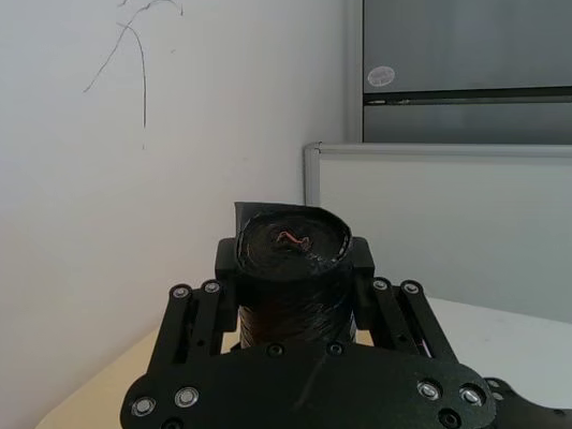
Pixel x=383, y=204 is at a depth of 88.8 centimetres.
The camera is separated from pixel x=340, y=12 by 98.2 centimetres.
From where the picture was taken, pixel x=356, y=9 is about 108.1 centimetres away.
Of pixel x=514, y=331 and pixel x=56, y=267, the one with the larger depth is pixel x=514, y=331.
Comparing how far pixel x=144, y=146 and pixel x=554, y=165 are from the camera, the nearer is pixel x=144, y=146.
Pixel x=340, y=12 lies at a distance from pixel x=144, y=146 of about 73.0 centimetres.
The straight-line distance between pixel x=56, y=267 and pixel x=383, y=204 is 64.9 centimetres.
